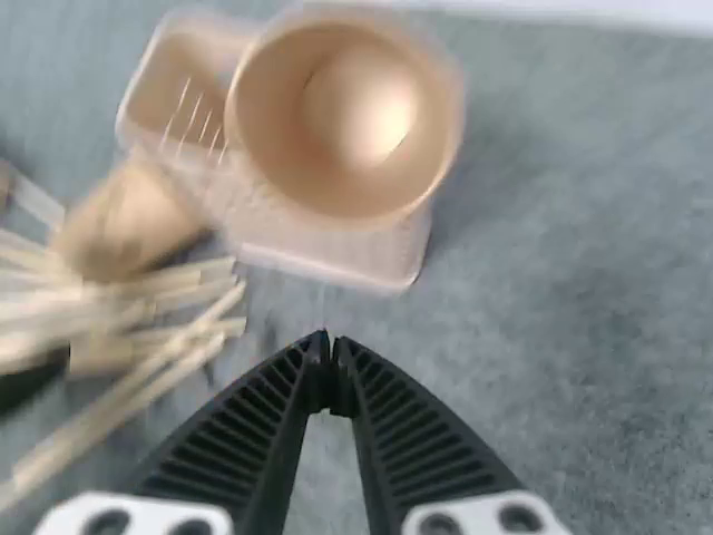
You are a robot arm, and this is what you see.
Input: How much is the distance from the point at (437,433) to the point at (169,382) in centimetres? Roughly is fine. Number only.
Output: 29
Input: Estimate the distance between the camera and the point at (437,433). In centimetres, please. Roughly is fine. Number only.
Output: 10
Input: Which one's further back, the point at (672,23) or the point at (248,433)?
Output: point at (672,23)
Input: How much farther away does the point at (37,75) sit than the point at (400,193) in centimetres? Roughly is fine. Number only.
Output: 24
Input: Could you work out the distance between the point at (37,75) and the point at (248,433) in centimetres? Roughly is fine. Number only.
Output: 49
Input: Would you say the point at (169,382) is behind the point at (121,32), depth-wise, from the camera's view? True or false?
Output: False.
